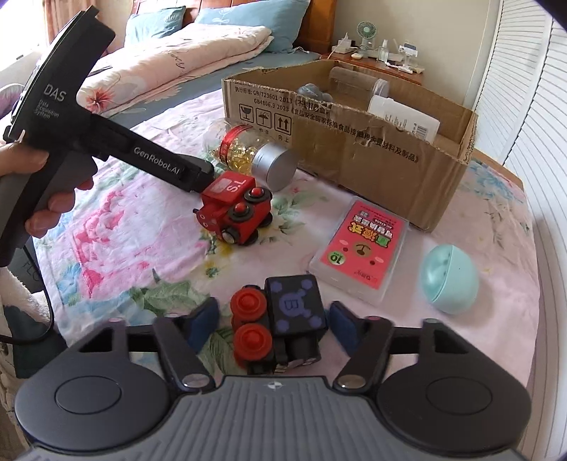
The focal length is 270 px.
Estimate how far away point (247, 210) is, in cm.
17.9
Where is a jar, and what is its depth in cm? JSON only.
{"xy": [237, 144], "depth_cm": 22.2}
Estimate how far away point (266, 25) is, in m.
0.94
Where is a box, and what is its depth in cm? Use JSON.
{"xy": [343, 144], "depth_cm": 20.6}
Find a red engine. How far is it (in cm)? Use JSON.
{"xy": [237, 207], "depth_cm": 17.9}
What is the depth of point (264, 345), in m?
0.11
